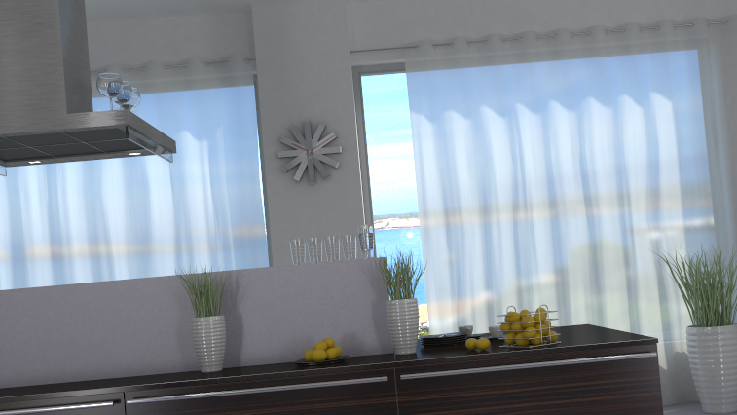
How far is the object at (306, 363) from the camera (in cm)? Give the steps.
Edge pixels: (295, 362), (348, 358)
Actual size ≈ 23.5 cm
Size in the image = √((348 - 295)² + (362 - 358)²) = 53 px
Focal length ≈ 860 px
Distance = focal length · actual size / size in the image = 860 · 23.5 / 53 = 381.3 cm
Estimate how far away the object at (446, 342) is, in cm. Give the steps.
Edge pixels: (420, 342), (465, 341)
Actual size ≈ 22.1 cm
Size in the image = √((465 - 420)² + (342 - 341)²) = 45 px
Distance = focal length · actual size / size in the image = 860 · 22.1 / 45 = 422.4 cm
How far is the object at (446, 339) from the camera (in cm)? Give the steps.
Edge pixels: (420, 341), (467, 337)
Actual size ≈ 23.3 cm
Size in the image = √((467 - 420)² + (341 - 337)²) = 47 px
Distance = focal length · actual size / size in the image = 860 · 23.3 / 47 = 426.3 cm
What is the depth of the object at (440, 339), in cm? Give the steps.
Edge pixels: (420, 341), (467, 337)
Actual size ≈ 23.2 cm
Size in the image = √((467 - 420)² + (341 - 337)²) = 47 px
Distance = focal length · actual size / size in the image = 860 · 23.2 / 47 = 424.5 cm
